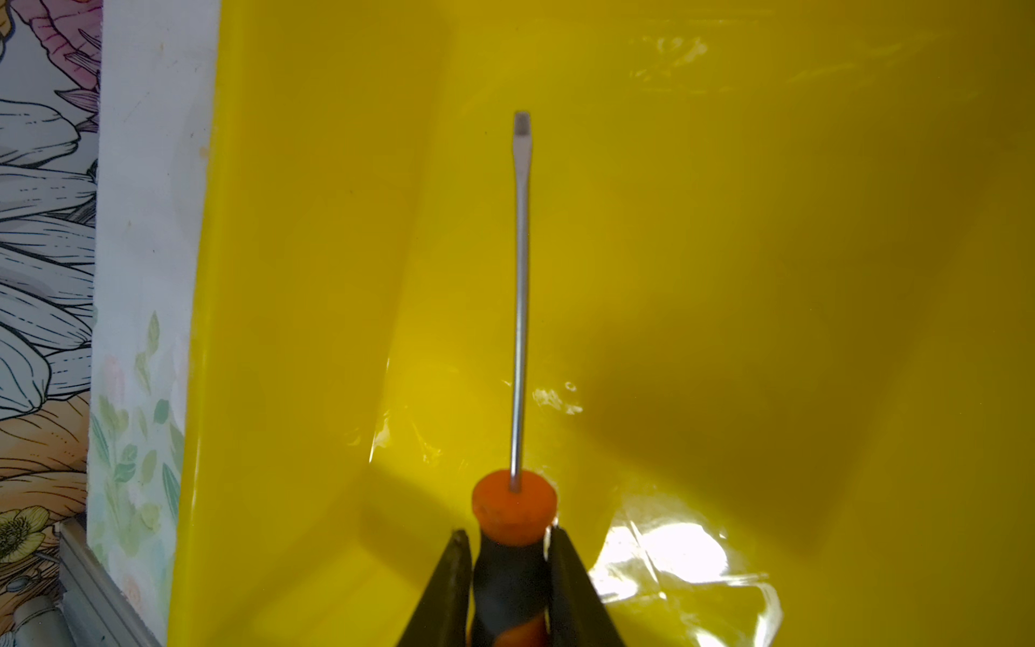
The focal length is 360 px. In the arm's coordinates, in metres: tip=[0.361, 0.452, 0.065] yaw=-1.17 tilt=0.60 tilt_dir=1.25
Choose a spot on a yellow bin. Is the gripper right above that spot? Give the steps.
Yellow bin: at (781, 441)
Going straight down, the gripper lands at: (503, 546)
Offset right in the picture ≈ 0.067 m
Offset up in the picture ≈ 0.022 m
Picture right, in the arm's axes = (cos(yaw), sin(yaw)) = (cos(-1.17), sin(-1.17)) = (0.390, -0.921)
Picture up, in the arm's axes = (-sin(yaw), cos(yaw)) = (0.921, 0.390)
Move = offset right × picture right + offset up × picture up = 0.067 × (0.390, -0.921) + 0.022 × (0.921, 0.390) = (0.046, -0.053) m
New position = tip + move = (0.361, 0.452) + (0.046, -0.053) = (0.407, 0.399) m
Length of the move = √(0.046² + (-0.053)²) = 0.070 m
Lined up (within 0.02 m)? 0.070 ≥ 0.02, so no
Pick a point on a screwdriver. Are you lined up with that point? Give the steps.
Screwdriver: at (515, 497)
Going straight down, the gripper lands at: (503, 546)
Offset right in the picture ≈ 0.004 m
Offset up in the picture ≈ 0.014 m
Picture right, in the arm's axes = (cos(yaw), sin(yaw)) = (cos(-1.17), sin(-1.17)) = (0.390, -0.921)
Picture up, in the arm's axes = (-sin(yaw), cos(yaw)) = (0.921, 0.390)
Move = offset right × picture right + offset up × picture up = 0.004 × (0.390, -0.921) + 0.014 × (0.921, 0.390) = (0.014, 0.002) m
New position = tip + move = (0.361, 0.452) + (0.014, 0.002) = (0.375, 0.454) m
Length of the move = √(0.014² + 0.002²) = 0.014 m
Lined up (within 0.02 m)? 0.014 < 0.02, so yes
